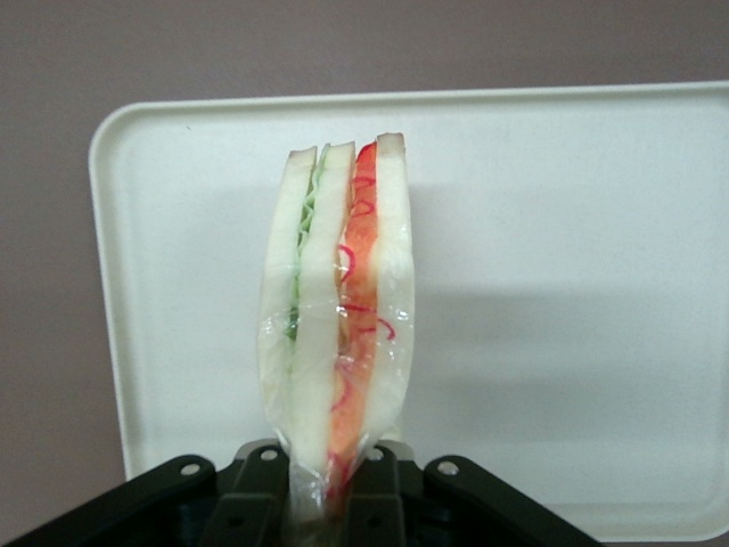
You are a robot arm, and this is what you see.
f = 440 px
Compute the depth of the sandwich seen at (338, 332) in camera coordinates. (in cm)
12.6 centimetres.
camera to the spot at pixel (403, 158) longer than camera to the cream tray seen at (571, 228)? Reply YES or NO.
NO.
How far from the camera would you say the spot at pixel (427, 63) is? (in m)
0.243 metres from the camera.
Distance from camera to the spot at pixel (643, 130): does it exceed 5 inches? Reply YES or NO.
YES.
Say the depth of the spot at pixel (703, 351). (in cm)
Close to 26.0 centimetres.
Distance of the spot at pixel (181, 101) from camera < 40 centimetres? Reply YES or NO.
YES.
